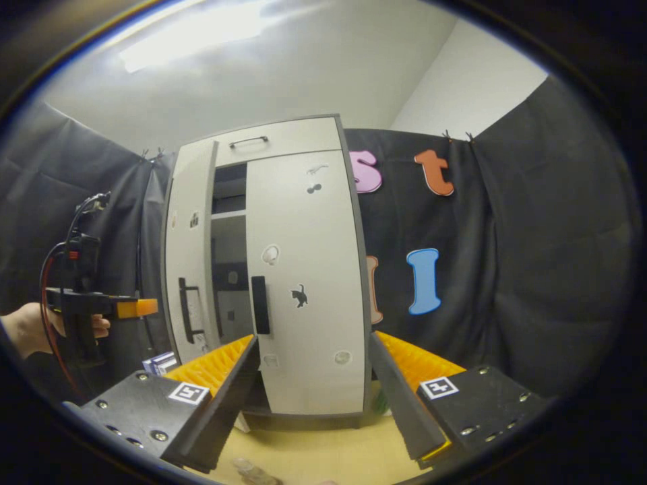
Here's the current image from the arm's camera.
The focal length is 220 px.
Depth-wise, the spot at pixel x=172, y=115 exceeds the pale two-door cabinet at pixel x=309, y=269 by 1012 millimeters.
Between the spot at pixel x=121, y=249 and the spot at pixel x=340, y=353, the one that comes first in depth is the spot at pixel x=340, y=353.
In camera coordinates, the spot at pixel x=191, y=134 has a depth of 1887 millimeters.
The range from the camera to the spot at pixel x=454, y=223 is 881 millimeters.
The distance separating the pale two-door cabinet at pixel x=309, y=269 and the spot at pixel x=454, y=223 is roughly 787 millimeters.
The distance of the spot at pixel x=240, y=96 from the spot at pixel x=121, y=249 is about 1921 millimeters.
